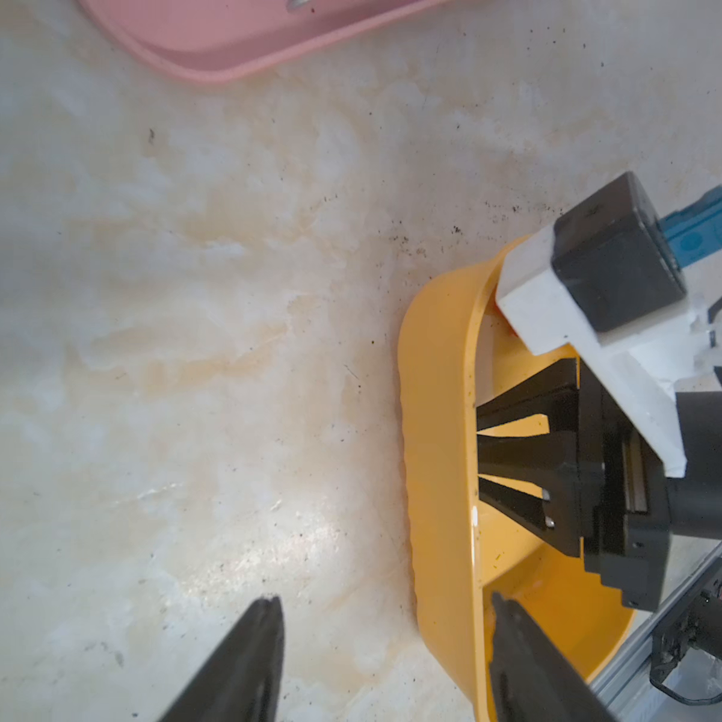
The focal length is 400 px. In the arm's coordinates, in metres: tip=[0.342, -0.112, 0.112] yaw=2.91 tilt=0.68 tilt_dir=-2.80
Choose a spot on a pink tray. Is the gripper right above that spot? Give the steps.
Pink tray: at (220, 44)
Going straight down, the gripper lands at: (243, 476)
Gap right in the picture ≈ -0.005 m
Gap up in the picture ≈ 0.154 m
Picture right, in the arm's axes = (cos(yaw), sin(yaw)) = (cos(2.91), sin(2.91)) = (-0.973, 0.230)
Picture up, in the arm's axes = (-sin(yaw), cos(yaw)) = (-0.230, -0.973)
Move = gap right * picture right + gap up * picture up = -0.005 * (-0.973, 0.230) + 0.154 * (-0.230, -0.973) = (-0.031, -0.151) m
New position = tip + move = (0.342, -0.112) + (-0.031, -0.151) = (0.311, -0.263) m
Length of the move = sqrt((-0.031)^2 + (-0.151)^2) = 0.154 m
Lined up (within 0.02 m)? 0.154 >= 0.02, so no
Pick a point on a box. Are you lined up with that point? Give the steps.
Box: at (438, 438)
Going straight down, the gripper lands at: (243, 476)
Gap right in the picture ≈ 0.072 m
Gap up in the picture ≈ 0.015 m
Picture right, in the arm's axes = (cos(yaw), sin(yaw)) = (cos(2.91), sin(2.91)) = (-0.973, 0.230)
Picture up, in the arm's axes = (-sin(yaw), cos(yaw)) = (-0.230, -0.973)
Move = gap right * picture right + gap up * picture up = 0.072 * (-0.973, 0.230) + 0.015 * (-0.230, -0.973) = (-0.074, 0.002) m
New position = tip + move = (0.342, -0.112) + (-0.074, 0.002) = (0.268, -0.110) m
Length of the move = sqrt((-0.074)^2 + 0.002^2) = 0.074 m
Lined up (within 0.02 m)? 0.074 >= 0.02, so no
